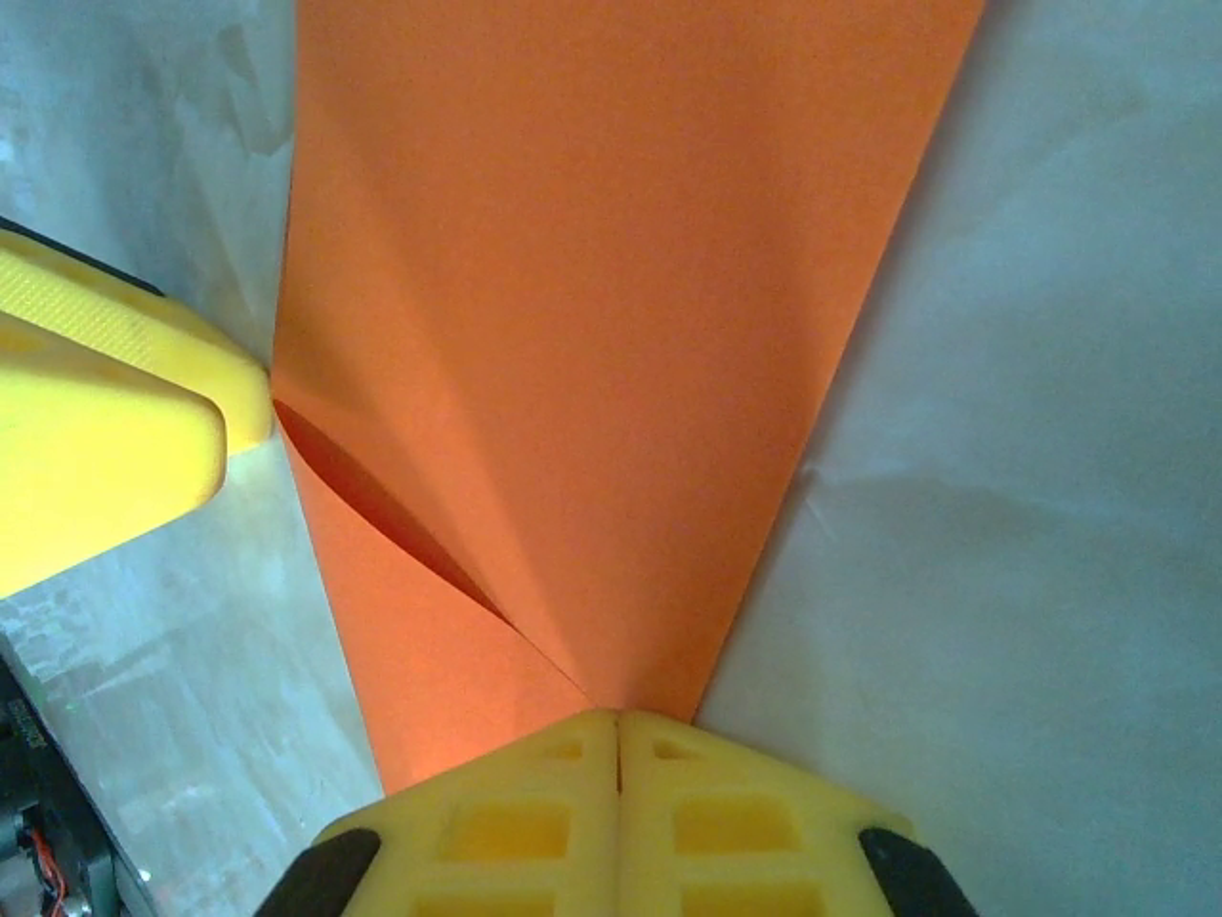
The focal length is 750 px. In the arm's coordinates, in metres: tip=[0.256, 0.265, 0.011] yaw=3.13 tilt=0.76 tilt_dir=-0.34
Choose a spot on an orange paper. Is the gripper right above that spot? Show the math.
Orange paper: at (587, 228)
Spot straight below the gripper: (626, 743)
Gap right in the picture ≈ -0.005 m
Gap up in the picture ≈ 0.062 m
Picture right, in the arm's axes = (cos(yaw), sin(yaw)) = (cos(3.13), sin(3.13)) = (-1.000, 0.012)
Picture up, in the arm's axes = (-sin(yaw), cos(yaw)) = (-0.012, -1.000)
Move = gap right · picture right + gap up · picture up = -0.005 · (-1.000, 0.012) + 0.062 · (-0.012, -1.000) = (0.004, -0.062) m
Goal = tip + move = (0.256, 0.265) + (0.004, -0.062) = (0.260, 0.203) m
Length of the move = √(0.004² + (-0.062)²) = 0.062 m
Lined up (within 0.02 m)? 0.062 ≥ 0.02, so no
